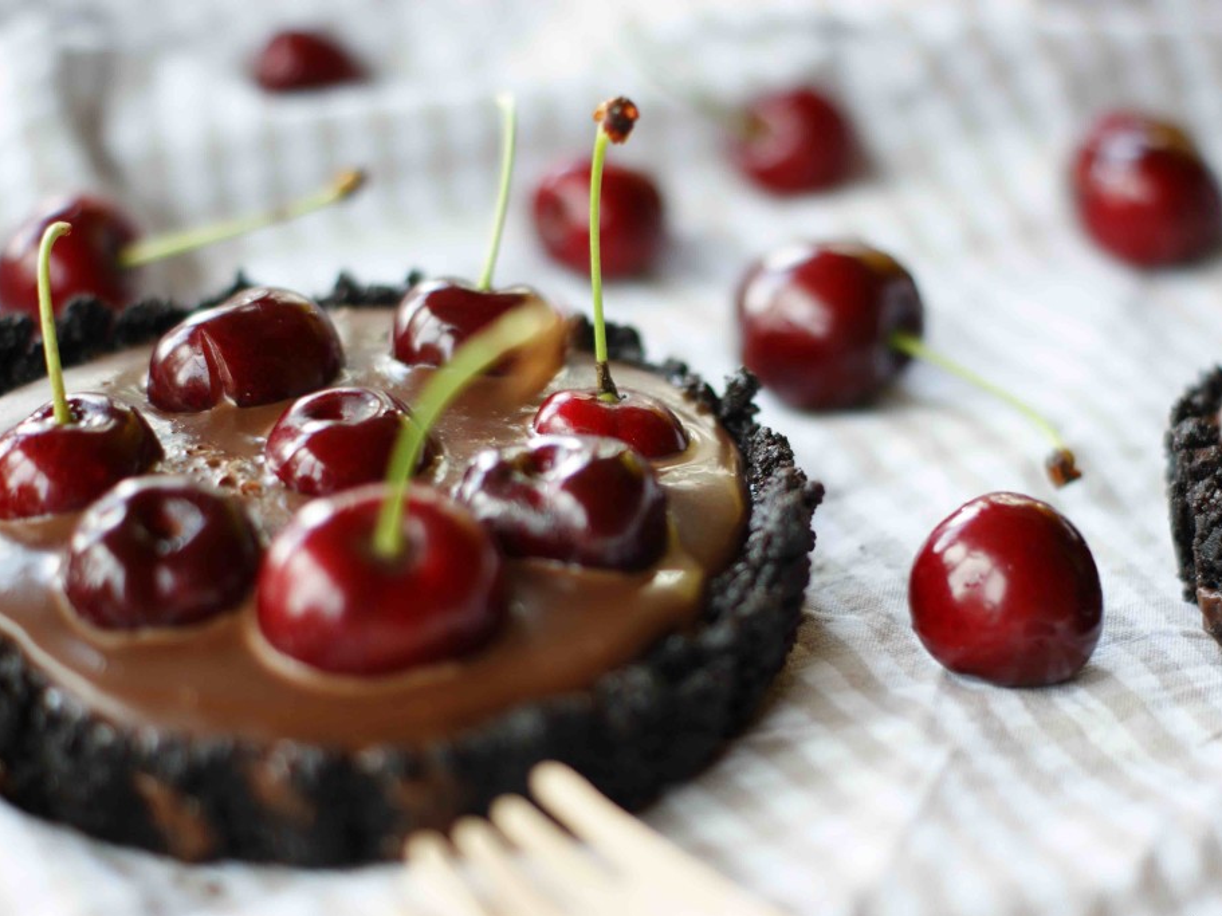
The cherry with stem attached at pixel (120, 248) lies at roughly 37.3 cm from the camera.
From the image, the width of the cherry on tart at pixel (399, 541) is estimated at 2.2 cm.
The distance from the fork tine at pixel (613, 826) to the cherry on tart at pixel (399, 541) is 3.7 cm.
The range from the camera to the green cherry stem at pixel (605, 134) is 27.7 cm.
